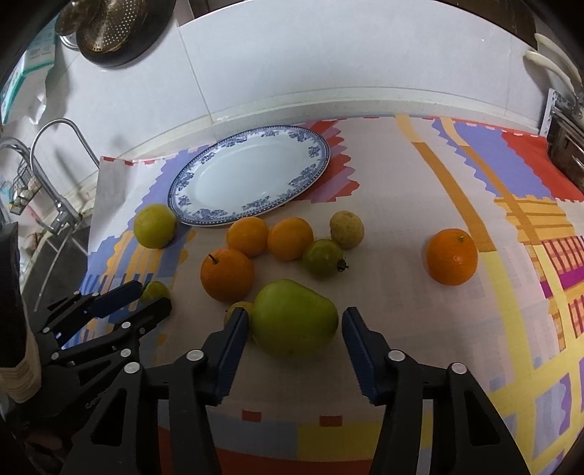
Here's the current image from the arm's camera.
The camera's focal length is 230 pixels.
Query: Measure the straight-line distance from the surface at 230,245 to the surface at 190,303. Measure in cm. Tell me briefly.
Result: Best guess: 6 centimetres.
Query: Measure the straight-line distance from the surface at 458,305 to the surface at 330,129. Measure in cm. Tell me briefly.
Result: Best guess: 29 centimetres.
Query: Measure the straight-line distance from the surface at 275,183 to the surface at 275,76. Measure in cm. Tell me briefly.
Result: Best guess: 20 centimetres.
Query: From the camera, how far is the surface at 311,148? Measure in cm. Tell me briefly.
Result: About 26 centimetres from the camera.
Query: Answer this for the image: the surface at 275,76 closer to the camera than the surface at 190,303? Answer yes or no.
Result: No
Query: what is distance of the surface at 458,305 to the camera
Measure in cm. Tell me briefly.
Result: Depth: 13 centimetres.
